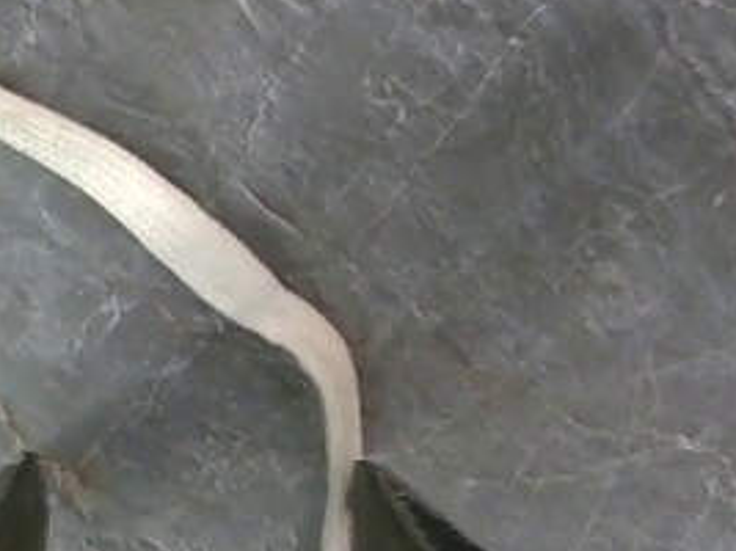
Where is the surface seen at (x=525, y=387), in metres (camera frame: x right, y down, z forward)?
(0.022, 0.016, 0.161)

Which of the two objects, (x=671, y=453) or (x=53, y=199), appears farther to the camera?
(x=671, y=453)

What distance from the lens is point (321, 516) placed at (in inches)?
6.41

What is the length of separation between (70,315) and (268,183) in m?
0.033

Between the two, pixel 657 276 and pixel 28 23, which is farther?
pixel 657 276

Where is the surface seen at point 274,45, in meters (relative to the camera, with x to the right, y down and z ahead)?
(-0.012, -0.029, 0.139)

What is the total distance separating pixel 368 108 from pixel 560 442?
59 mm

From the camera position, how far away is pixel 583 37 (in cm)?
14.6

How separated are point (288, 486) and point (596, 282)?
53 millimetres

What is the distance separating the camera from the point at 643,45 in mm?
148

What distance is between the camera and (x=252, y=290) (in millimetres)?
149

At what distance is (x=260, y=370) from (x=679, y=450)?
65 millimetres

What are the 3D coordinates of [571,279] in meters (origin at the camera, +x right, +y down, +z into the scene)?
(0.028, 0.001, 0.157)

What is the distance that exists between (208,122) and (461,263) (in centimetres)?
4.0

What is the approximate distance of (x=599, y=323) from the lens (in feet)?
0.525

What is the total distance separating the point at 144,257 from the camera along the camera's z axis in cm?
14.5

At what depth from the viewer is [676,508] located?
173 mm

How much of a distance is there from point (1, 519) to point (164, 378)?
0.041 meters

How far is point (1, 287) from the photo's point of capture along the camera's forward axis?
0.143m

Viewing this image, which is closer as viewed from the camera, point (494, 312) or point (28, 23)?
point (28, 23)

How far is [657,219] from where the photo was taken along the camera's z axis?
0.513 ft
